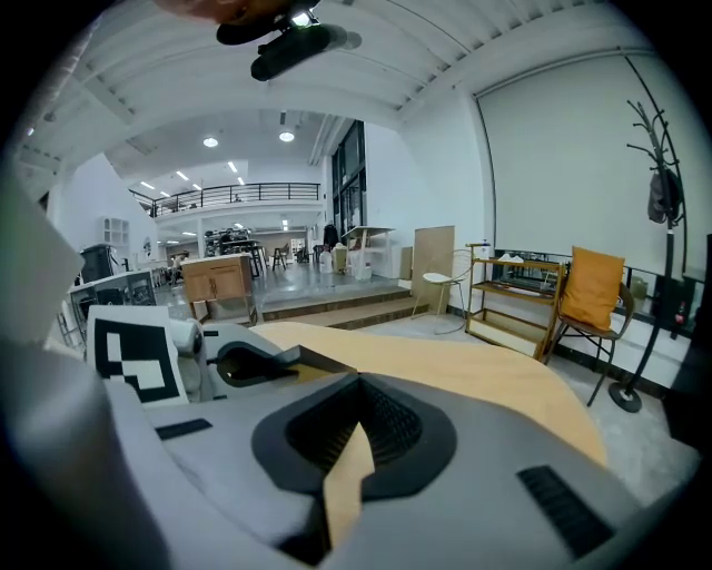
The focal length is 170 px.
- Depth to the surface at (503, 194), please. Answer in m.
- About 1.21 metres
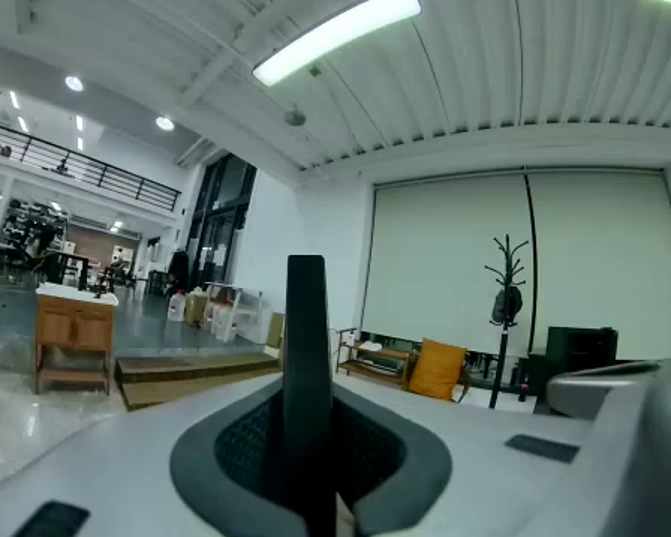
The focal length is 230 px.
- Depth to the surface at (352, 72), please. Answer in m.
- About 1.57 metres
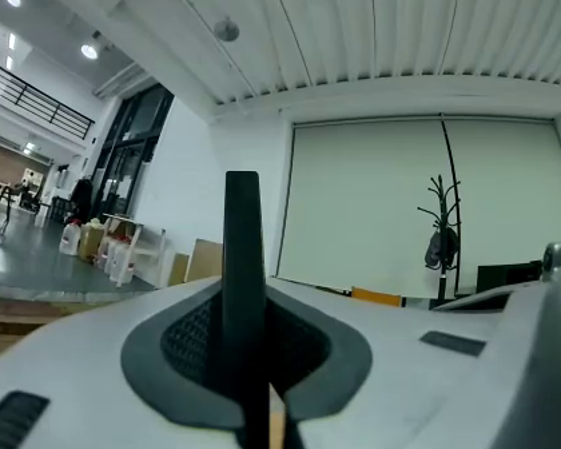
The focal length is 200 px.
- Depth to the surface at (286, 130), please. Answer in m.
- About 2.25 metres
